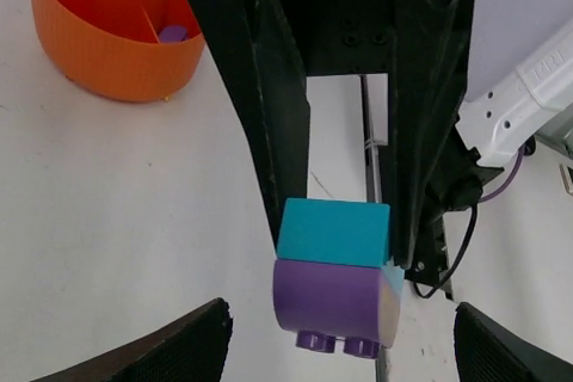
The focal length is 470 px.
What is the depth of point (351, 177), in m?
0.590
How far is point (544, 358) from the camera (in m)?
0.097
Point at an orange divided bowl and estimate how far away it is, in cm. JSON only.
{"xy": [115, 23], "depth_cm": 41.2}
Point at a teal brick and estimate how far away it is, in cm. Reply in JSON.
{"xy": [333, 230], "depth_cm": 13.4}
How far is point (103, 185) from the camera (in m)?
0.410
